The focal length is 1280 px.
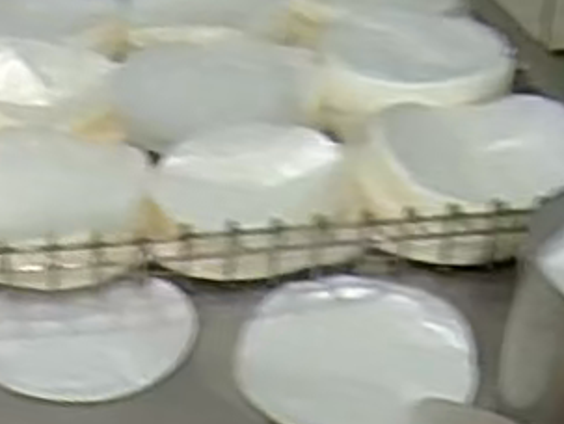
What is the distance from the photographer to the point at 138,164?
0.787 m

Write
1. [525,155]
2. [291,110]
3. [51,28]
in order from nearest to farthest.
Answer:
[525,155] → [291,110] → [51,28]

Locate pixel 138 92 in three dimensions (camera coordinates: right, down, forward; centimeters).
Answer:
(-9.6, -8.1, 86.0)

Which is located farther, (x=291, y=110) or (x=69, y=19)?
(x=69, y=19)

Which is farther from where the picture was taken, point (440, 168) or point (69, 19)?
point (69, 19)

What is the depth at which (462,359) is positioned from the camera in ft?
2.259

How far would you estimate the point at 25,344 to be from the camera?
0.698m

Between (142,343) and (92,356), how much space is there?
1.17 inches

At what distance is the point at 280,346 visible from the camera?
2.294 ft

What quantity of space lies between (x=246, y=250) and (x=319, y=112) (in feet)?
0.567

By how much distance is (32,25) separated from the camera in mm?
955

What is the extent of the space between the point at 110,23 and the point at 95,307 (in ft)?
1.023

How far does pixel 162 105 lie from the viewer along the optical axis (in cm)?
84.5

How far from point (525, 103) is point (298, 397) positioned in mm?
262

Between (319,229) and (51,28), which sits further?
(51,28)

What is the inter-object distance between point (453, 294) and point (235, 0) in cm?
36.2

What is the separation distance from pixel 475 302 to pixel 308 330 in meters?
0.099

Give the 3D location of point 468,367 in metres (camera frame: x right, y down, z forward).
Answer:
(0.098, 0.082, 0.685)

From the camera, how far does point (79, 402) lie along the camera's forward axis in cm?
66.7

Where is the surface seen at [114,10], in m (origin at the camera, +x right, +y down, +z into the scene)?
(-0.129, -0.156, 0.984)

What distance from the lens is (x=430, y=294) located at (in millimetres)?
739

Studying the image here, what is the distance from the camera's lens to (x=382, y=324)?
2.336ft

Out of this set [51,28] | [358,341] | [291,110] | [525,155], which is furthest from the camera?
[51,28]
